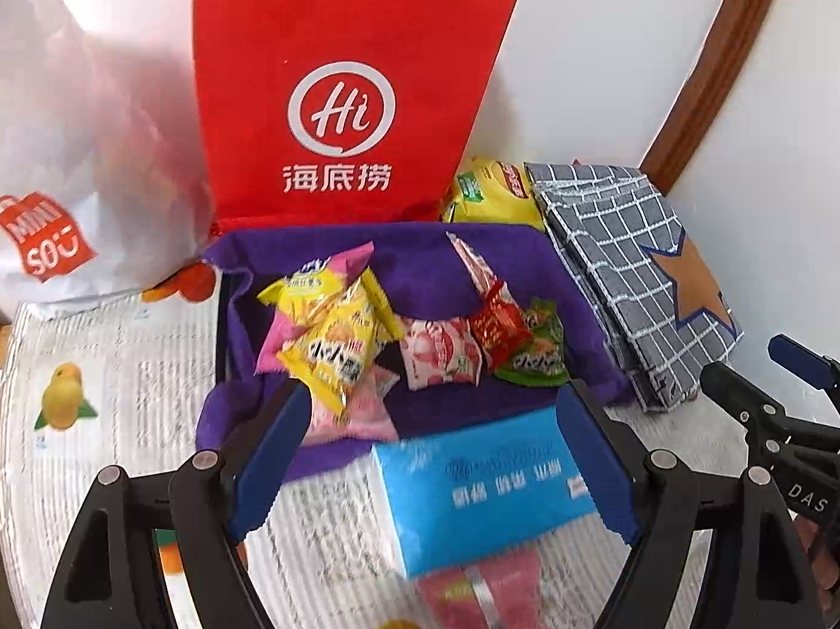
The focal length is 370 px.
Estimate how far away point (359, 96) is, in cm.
25.2
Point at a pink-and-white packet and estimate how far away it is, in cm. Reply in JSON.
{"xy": [442, 355], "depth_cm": 29.7}
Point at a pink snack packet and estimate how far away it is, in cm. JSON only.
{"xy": [483, 602], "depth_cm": 16.1}
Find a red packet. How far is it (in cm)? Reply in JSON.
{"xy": [497, 324], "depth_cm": 31.1}
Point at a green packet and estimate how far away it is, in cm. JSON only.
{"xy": [536, 349], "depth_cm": 30.6}
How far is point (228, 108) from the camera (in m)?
0.221
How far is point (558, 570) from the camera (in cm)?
21.6
